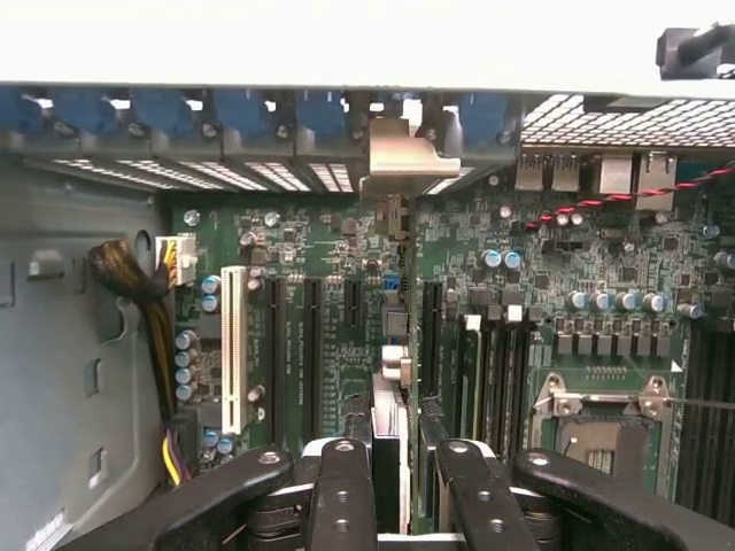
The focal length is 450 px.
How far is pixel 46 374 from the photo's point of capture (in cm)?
15.5

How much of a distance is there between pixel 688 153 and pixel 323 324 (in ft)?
0.620

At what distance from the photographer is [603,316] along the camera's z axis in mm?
237

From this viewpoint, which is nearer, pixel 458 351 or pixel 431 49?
pixel 431 49

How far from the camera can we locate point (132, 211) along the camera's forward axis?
0.688 feet

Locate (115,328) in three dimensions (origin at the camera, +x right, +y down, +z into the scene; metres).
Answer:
(-0.110, 0.021, 0.198)

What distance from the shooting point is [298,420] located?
24.2 cm

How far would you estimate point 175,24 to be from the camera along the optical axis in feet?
0.268

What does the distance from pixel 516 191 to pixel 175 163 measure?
16.2cm

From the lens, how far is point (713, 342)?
238mm

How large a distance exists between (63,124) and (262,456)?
10.4 cm

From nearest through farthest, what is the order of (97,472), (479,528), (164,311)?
(479,528)
(97,472)
(164,311)

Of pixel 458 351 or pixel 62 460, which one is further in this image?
pixel 458 351

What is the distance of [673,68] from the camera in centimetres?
8.3

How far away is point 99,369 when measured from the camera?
185 millimetres

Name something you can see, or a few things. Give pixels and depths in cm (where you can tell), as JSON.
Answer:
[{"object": "gpu", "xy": [391, 343]}, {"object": "motherboard", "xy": [540, 277], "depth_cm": 23.5}]

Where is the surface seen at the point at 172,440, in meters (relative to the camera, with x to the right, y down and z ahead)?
(-0.094, 0.078, 0.219)
